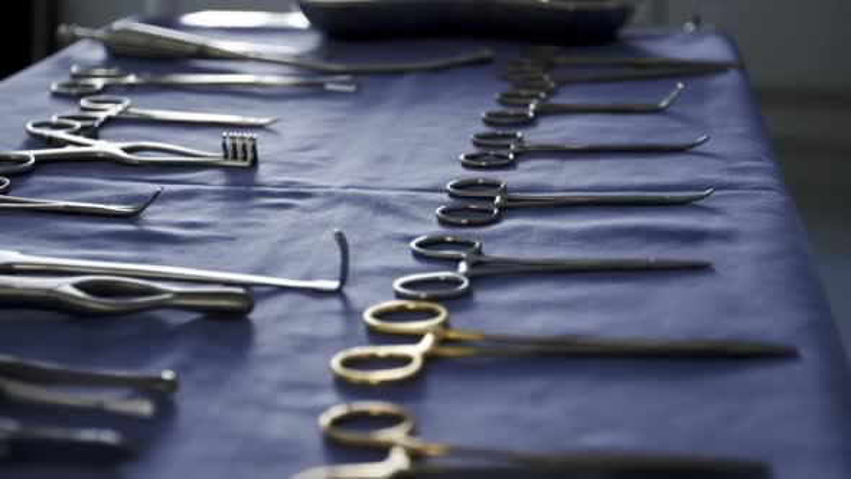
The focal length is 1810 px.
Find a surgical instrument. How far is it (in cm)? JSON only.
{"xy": [508, 344], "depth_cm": 78.6}
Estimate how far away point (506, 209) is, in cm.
94.5
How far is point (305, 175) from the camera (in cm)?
101.0
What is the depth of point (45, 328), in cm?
80.8
